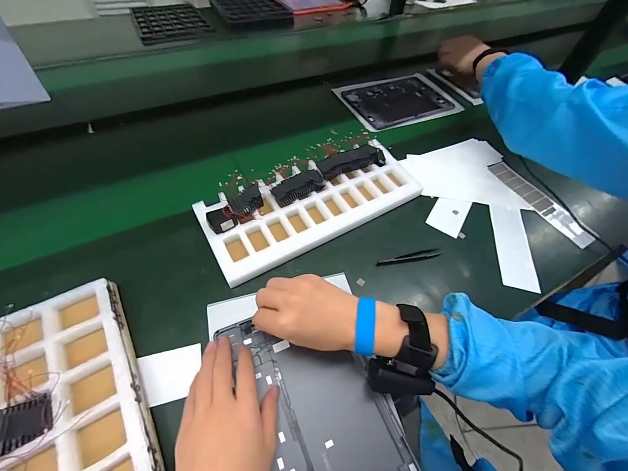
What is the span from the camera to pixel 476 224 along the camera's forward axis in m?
0.49

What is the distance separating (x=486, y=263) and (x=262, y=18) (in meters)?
1.02

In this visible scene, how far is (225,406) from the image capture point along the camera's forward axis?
0.914ft

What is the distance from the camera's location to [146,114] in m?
0.65

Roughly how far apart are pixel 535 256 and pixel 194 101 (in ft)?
2.62

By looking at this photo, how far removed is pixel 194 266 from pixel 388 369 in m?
0.30

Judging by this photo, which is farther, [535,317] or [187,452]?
[535,317]

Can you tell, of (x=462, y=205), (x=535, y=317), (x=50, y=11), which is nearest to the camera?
(x=462, y=205)

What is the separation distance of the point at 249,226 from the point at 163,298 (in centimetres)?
15.5

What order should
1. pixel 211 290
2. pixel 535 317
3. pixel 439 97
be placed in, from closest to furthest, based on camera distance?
pixel 211 290 < pixel 535 317 < pixel 439 97

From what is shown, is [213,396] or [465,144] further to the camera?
[465,144]

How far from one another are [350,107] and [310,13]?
638 mm

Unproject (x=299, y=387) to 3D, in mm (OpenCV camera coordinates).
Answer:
(-17, 183, 338)

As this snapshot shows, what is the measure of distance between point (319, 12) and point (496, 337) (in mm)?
1250

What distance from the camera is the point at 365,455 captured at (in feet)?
1.00

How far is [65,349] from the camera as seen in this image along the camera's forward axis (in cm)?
33.1

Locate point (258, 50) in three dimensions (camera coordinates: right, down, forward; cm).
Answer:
(-22.1, -73.1, 110.9)

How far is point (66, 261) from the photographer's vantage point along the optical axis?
15.03 inches

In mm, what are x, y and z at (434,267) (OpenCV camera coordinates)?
(194, 51, 453)

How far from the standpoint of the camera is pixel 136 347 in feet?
1.13

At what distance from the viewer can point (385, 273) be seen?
43.6cm

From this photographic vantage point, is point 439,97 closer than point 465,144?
No

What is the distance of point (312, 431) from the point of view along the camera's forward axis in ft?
1.03
